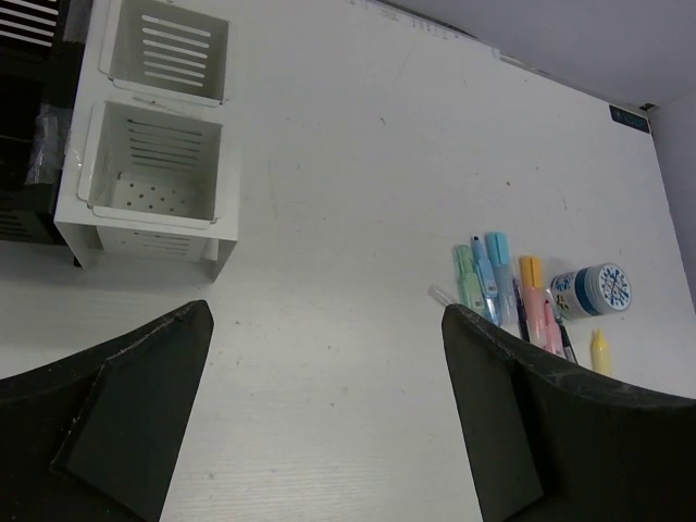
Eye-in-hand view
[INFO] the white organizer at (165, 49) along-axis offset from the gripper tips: 28.0 centimetres
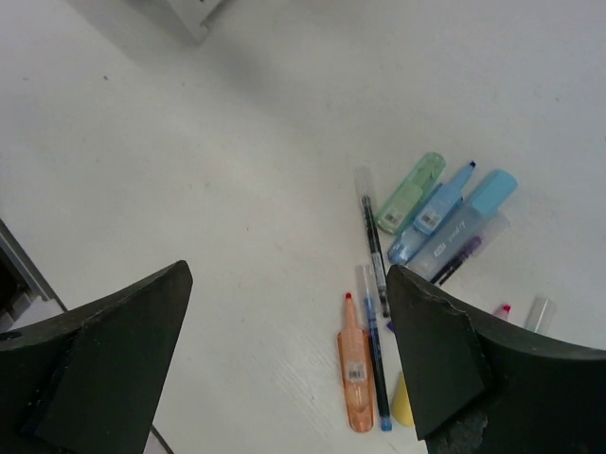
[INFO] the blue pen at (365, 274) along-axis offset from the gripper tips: 10.5 centimetres
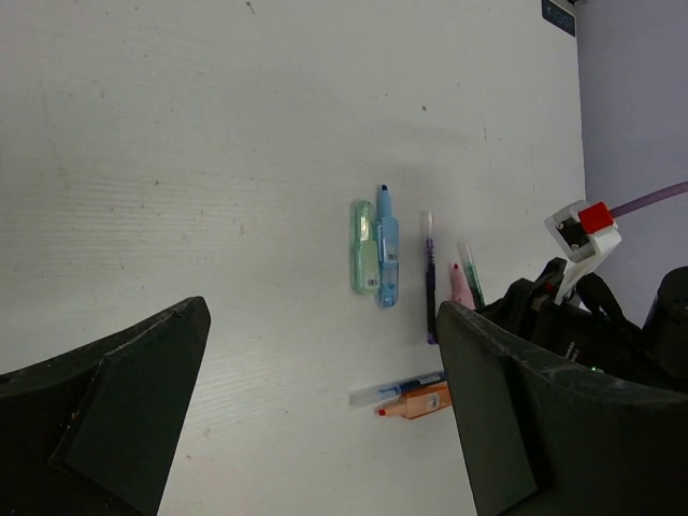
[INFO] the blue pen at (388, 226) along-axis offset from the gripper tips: 19.9 centimetres
